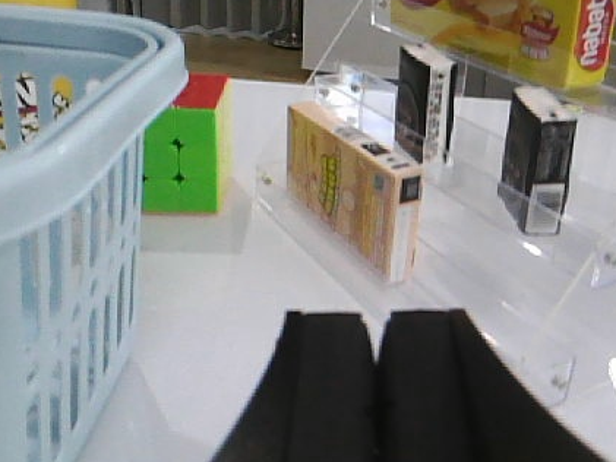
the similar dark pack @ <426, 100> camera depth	48.3 centimetres
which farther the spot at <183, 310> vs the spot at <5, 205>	the spot at <183, 310>
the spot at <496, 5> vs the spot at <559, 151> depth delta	7.7 centimetres
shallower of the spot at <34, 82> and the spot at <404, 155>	the spot at <34, 82>
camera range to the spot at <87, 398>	35.9 centimetres
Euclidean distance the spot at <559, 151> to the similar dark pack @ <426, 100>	11.6 centimetres
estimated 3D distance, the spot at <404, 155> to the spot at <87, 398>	27.0 centimetres
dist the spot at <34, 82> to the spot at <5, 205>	20.6 centimetres
